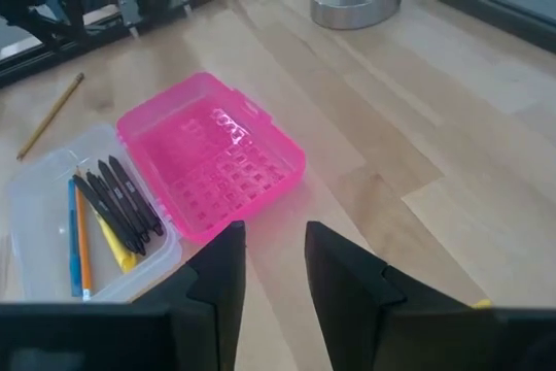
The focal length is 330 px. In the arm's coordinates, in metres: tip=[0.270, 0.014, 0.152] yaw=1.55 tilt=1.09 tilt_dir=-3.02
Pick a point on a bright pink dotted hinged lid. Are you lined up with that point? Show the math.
Bright pink dotted hinged lid: pixel (218, 161)
Where the gripper would land if lowered vertically: (322, 360)
Gap right in the picture: about -0.082 m
Gap up in the picture: about 0.197 m
Picture right, in the arm's axes = (cos(yaw), sin(yaw)) = (cos(1.55), sin(1.55)) = (0.021, 1.000)
Picture up, in the arm's axes = (-sin(yaw), cos(yaw)) = (-1.000, 0.021)
Move = gap right * picture right + gap up * picture up = -0.082 * (0.021, 1.000) + 0.197 * (-1.000, 0.021) = (-0.199, -0.078) m
Goal = tip + move = (0.270, 0.014) + (-0.199, -0.078) = (0.071, -0.064) m
Length of the move = sqrt((-0.199)^2 + (-0.078)^2) = 0.214 m
Lined up (within 0.02 m)? 0.214 >= 0.02, so no
